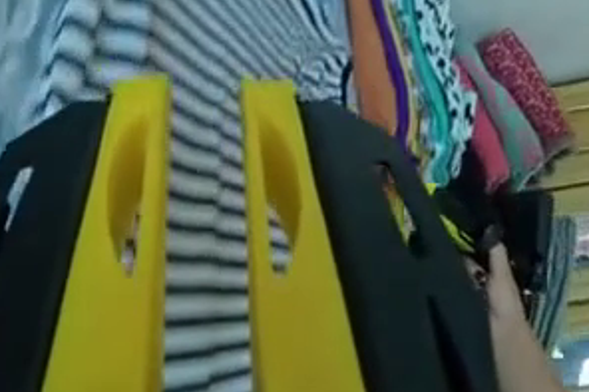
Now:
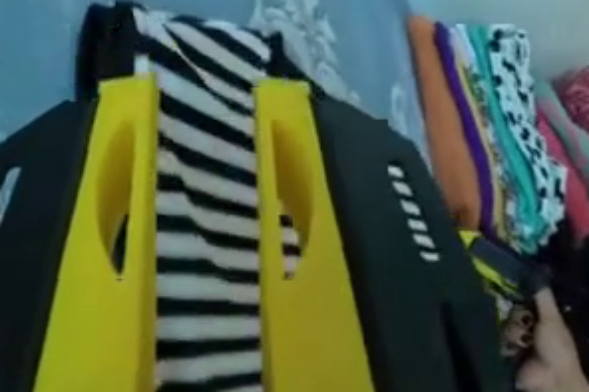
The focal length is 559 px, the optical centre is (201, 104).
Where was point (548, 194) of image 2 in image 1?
[458, 115]
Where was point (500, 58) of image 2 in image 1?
out of view
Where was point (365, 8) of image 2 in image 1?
out of view
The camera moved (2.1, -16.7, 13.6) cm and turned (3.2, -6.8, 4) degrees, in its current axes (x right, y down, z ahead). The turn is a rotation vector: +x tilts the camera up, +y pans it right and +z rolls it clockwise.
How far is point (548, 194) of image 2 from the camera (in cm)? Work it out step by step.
In image 1: (458, 115)
Lens distortion: too large to triangulate
Depth ≈ 121.1 cm
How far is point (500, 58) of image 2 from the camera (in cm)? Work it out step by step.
In image 1: out of view, so can't triangulate
Depth ≈ 138.9 cm
